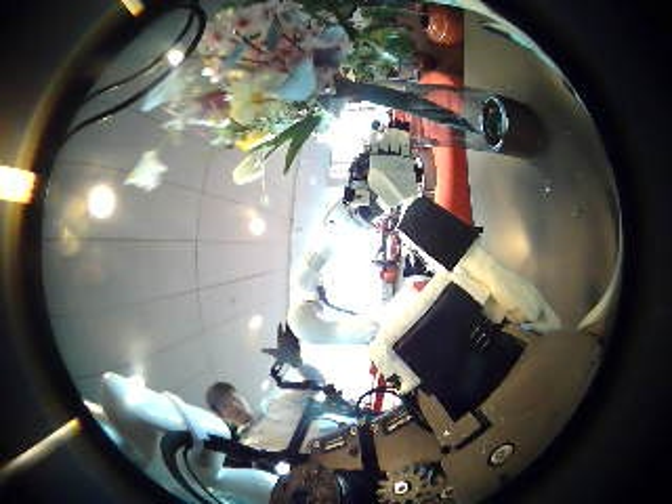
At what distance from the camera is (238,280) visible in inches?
77.33

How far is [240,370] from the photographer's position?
70.56 inches

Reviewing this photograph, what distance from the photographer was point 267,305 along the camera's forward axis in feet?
8.334

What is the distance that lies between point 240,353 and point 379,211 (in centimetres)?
267.1

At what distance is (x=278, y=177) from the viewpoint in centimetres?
268.7

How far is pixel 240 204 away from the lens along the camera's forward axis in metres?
1.946

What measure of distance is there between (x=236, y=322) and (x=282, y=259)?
4.676 ft

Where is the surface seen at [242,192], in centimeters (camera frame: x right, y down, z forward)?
(-122.7, -77.5, 195.7)

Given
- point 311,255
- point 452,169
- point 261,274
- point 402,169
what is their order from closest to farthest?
point 402,169 → point 311,255 → point 452,169 → point 261,274

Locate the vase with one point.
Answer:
[511, 122]

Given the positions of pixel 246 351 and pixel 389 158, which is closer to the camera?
pixel 389 158

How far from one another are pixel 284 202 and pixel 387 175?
2946 mm

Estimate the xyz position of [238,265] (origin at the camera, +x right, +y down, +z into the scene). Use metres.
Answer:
(-1.260, 0.240, 1.966)

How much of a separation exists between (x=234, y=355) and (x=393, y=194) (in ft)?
8.713

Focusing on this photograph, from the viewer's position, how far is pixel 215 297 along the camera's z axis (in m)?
1.596

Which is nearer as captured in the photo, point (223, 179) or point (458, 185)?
point (458, 185)

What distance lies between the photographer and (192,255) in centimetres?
132.4

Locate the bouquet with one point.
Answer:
[263, 64]

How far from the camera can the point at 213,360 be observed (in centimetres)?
140.7
